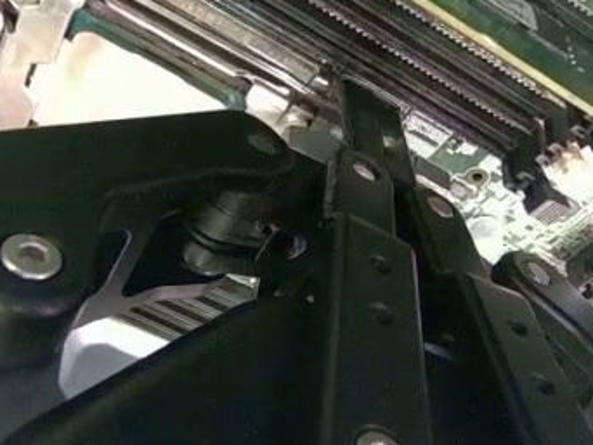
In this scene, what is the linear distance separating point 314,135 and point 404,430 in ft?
0.261

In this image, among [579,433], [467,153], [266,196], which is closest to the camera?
[579,433]

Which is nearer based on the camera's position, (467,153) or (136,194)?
(136,194)

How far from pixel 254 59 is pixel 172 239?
0.061 m

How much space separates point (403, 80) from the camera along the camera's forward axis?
0.148 metres

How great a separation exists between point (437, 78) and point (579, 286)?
68mm

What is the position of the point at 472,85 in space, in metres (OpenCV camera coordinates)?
(0.038, -0.030, 0.146)

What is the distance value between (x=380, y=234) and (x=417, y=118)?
2.78 inches

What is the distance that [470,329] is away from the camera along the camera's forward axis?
0.305 ft

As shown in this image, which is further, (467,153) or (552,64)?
(467,153)

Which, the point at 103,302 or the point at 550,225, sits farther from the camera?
the point at 550,225

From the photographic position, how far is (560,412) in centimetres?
8.0

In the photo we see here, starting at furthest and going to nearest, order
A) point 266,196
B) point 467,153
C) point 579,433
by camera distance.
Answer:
point 467,153 > point 266,196 > point 579,433

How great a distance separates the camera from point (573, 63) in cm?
11.9

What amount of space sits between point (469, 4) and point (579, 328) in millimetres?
55

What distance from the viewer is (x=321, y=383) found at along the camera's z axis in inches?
2.78

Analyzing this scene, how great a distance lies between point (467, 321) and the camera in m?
0.095

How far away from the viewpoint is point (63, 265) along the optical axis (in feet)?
0.239

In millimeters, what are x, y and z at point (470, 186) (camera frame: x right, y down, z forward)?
(44, -9, 173)

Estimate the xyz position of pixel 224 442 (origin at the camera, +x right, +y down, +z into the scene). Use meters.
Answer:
(-0.007, 0.021, 0.068)

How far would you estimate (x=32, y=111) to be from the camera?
168 millimetres

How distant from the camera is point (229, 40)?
150 millimetres
